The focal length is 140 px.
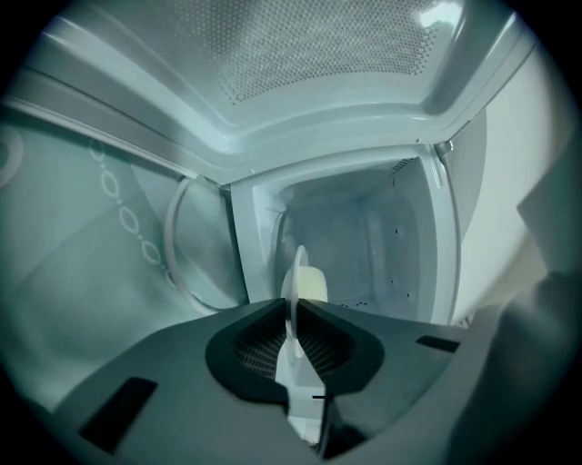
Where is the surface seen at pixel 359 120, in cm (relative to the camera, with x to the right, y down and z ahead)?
(4.7, -7.7, 7.3)

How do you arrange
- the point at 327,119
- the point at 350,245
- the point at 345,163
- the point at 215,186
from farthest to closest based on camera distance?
the point at 350,245 > the point at 215,186 > the point at 345,163 > the point at 327,119

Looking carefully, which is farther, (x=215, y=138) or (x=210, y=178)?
(x=210, y=178)

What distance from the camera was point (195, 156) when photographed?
8.3 cm

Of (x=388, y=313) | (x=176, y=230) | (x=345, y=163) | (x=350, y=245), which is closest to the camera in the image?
(x=176, y=230)

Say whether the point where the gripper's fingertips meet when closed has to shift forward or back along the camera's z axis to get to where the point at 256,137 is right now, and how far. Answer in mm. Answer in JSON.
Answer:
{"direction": "back", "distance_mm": 24}

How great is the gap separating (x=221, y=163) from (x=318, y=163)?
8.8 cm

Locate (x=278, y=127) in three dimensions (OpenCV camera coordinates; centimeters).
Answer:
(-0.8, -7.2, 8.1)

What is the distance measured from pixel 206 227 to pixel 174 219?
0.124 ft

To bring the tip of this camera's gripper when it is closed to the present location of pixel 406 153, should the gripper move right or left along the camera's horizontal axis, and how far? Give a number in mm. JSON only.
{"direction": "right", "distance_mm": 105}

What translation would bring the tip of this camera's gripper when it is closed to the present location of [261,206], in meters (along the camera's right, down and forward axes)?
(-0.042, -0.084, 0.048)

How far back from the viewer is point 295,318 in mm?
100

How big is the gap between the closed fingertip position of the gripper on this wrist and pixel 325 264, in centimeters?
27.7

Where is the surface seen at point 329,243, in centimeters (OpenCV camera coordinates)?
(10.7, 3.1, 36.7)

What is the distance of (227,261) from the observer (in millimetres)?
154

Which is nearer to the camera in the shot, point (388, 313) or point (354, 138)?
point (354, 138)

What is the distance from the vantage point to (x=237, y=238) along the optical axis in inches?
5.87

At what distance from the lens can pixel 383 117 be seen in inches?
2.64

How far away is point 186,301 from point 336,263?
34.7cm

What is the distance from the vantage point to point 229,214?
6.68 inches

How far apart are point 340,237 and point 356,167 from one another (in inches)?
10.10

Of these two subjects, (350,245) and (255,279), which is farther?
(350,245)

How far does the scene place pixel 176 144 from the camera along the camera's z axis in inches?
2.59

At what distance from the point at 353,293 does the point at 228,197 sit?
0.385 metres

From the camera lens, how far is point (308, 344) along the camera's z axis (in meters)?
0.083

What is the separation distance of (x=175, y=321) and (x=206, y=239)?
0.267ft

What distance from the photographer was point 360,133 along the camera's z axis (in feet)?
0.275
